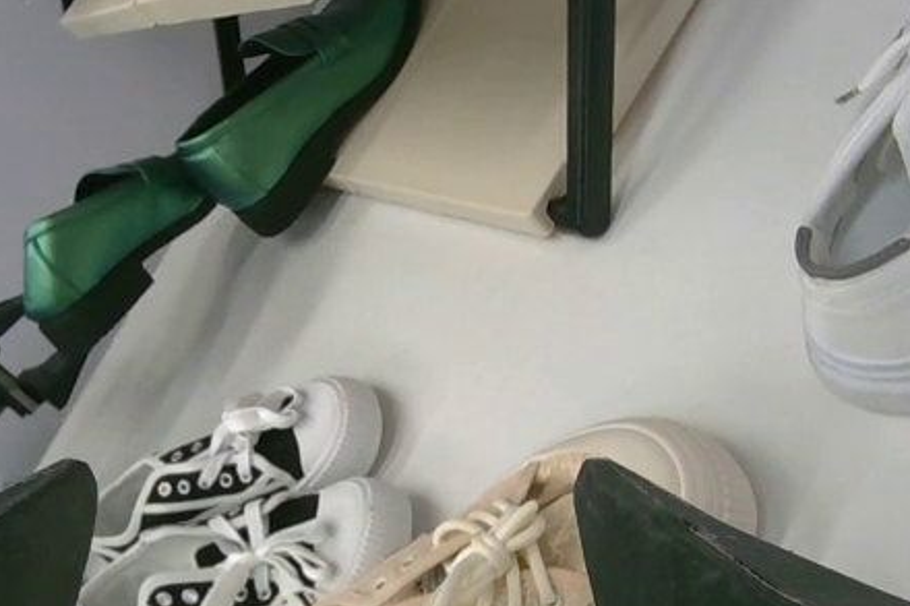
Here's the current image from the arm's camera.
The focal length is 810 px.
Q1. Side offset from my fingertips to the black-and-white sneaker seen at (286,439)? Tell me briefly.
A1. Should be 1.5 in to the left.

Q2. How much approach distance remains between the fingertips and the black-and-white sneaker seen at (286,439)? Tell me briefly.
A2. Looks like 8.6 in.

